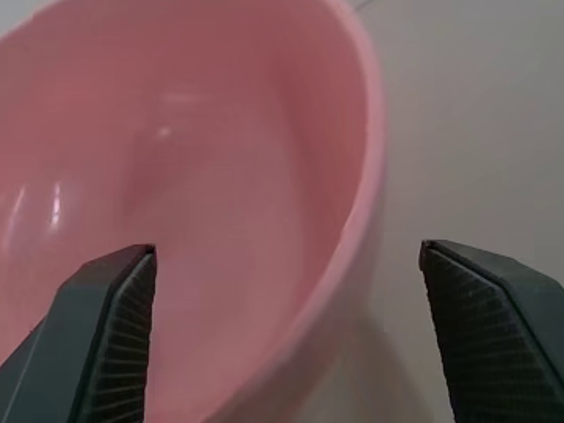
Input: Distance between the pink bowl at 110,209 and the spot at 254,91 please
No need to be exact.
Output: It's about 0.06 meters.
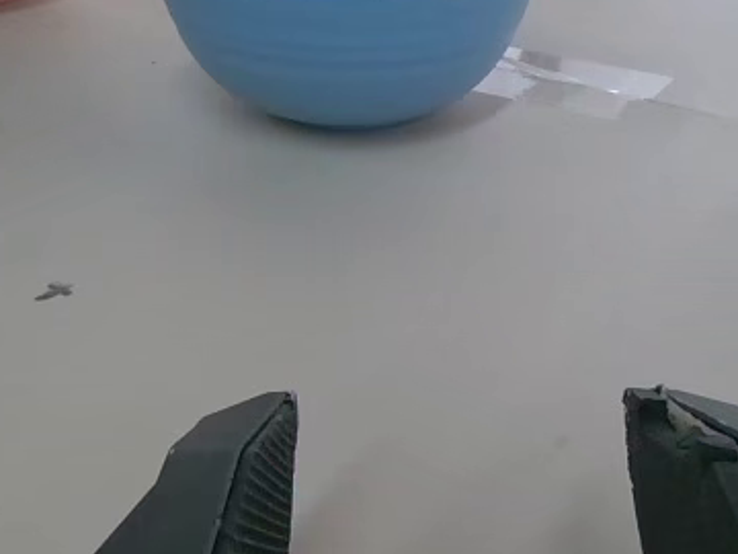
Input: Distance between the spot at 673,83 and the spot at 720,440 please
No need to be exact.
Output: It's about 0.28 meters.
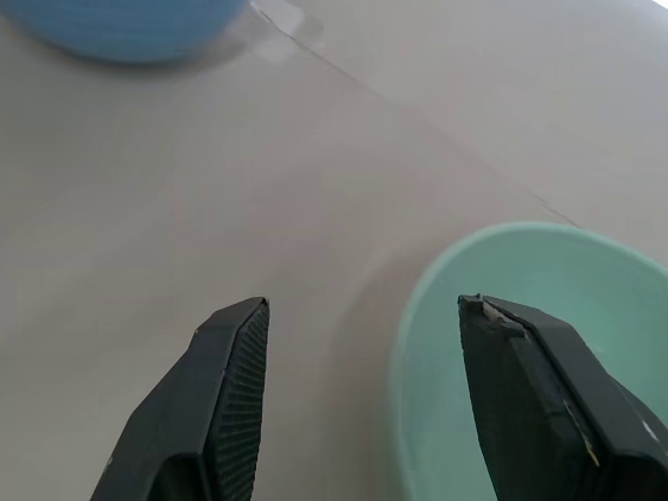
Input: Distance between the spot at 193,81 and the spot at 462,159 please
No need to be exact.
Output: It's about 0.15 meters.
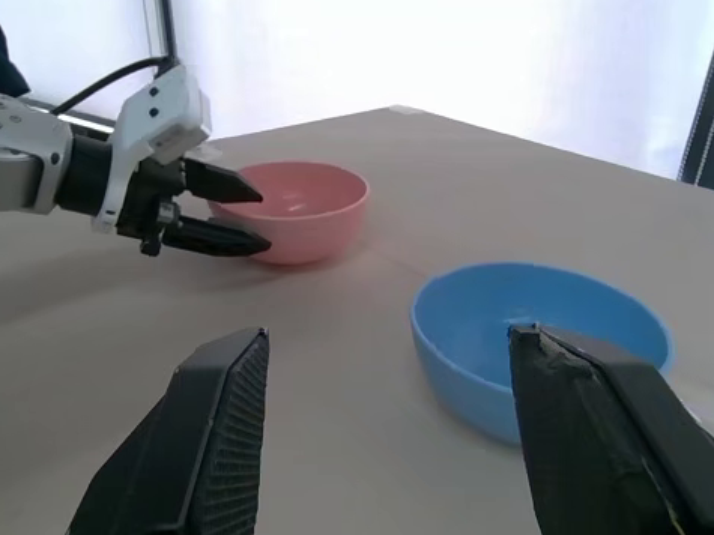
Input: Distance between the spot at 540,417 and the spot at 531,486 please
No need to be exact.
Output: It's about 0.01 meters.
